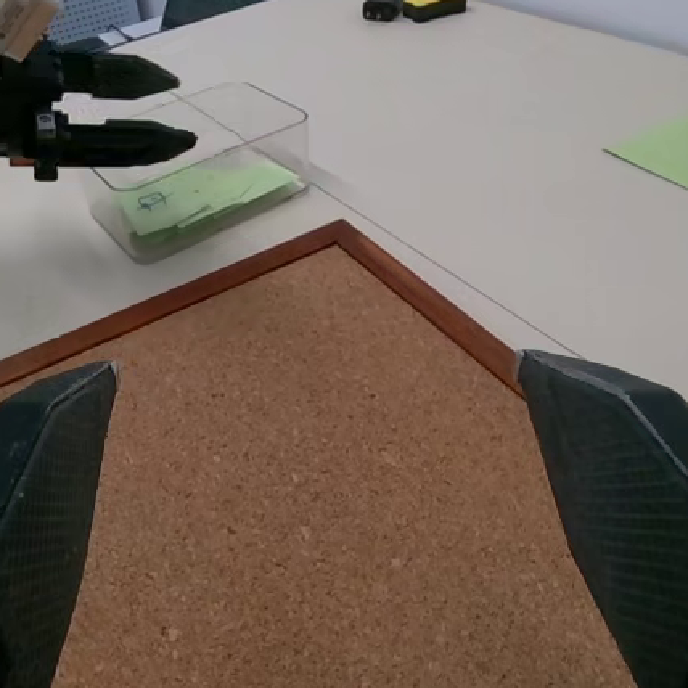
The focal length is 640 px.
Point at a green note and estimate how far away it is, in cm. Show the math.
Location: (209, 190)
Edges: (127, 220), (277, 165)
Size in pixels = sqrt((277 - 127)^2 + (220 - 165)^2) = 160 px
True size: about 10.7 cm
Distance = focal length * true size / size in pixels = 640 * 10.7 / 160 = 42.8 cm
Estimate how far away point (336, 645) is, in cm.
21.8
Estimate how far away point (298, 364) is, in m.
0.317
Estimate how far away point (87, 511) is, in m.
0.088
